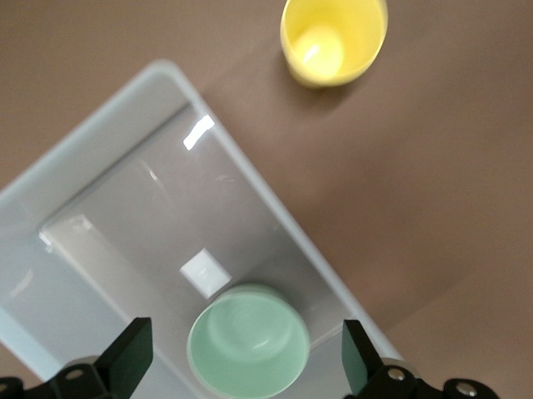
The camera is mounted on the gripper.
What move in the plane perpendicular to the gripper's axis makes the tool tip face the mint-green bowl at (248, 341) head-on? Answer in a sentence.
Slide 0.5 inches to the left and 4.4 inches down.
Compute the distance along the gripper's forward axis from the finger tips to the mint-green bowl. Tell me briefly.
Roughly 7.6 inches.
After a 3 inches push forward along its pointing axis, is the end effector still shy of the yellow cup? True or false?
True.
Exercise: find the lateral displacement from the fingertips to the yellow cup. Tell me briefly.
Just about 2.7 inches to the right.
